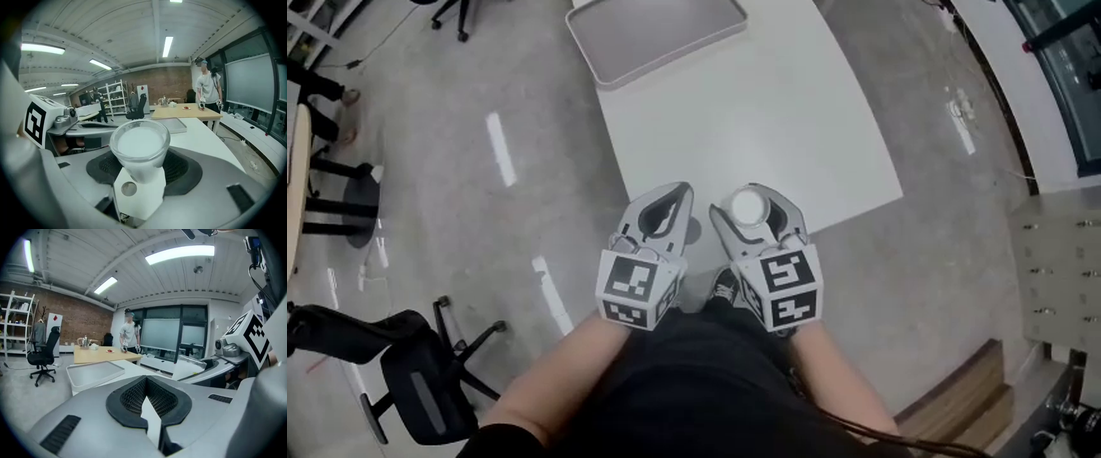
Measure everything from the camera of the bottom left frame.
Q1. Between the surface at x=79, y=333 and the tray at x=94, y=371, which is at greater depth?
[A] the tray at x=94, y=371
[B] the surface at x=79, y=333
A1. B

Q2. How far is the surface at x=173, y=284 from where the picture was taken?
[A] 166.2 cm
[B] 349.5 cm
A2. A

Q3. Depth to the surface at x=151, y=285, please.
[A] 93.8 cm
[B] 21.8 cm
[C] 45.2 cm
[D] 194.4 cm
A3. D

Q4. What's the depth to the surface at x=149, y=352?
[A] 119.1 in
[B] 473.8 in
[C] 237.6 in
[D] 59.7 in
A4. A

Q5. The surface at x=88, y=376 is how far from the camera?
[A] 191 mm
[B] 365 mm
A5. B

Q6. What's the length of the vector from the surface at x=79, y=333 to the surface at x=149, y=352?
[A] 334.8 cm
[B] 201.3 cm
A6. A

